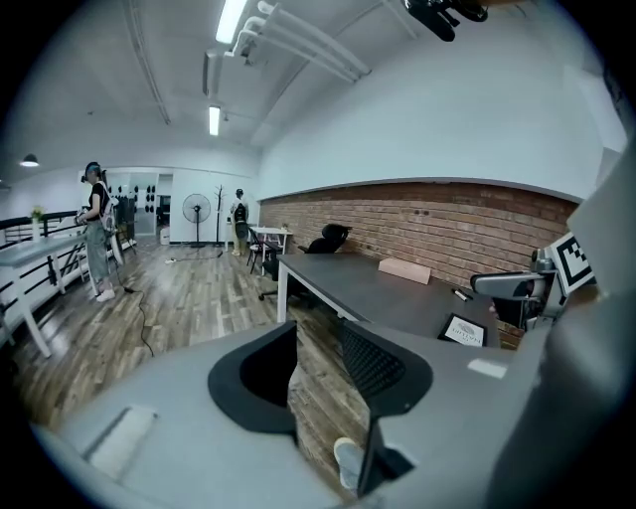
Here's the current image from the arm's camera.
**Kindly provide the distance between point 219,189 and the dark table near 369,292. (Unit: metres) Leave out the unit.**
4.31

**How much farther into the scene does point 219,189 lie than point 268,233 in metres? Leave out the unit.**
1.03

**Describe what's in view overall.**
A fisheye view of a bright, white-walled room with a wood-plank floor and a strip of brick along the right wall. A dark-topped table sits on the right with a few items on it, and there are more tables, chairs and a standing fan further back. Two people are standing in the room, one at the left and one near the far wall.

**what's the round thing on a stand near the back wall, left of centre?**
It's a standing fan.

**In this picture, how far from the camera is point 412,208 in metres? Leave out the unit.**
1.00

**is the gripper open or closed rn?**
Open

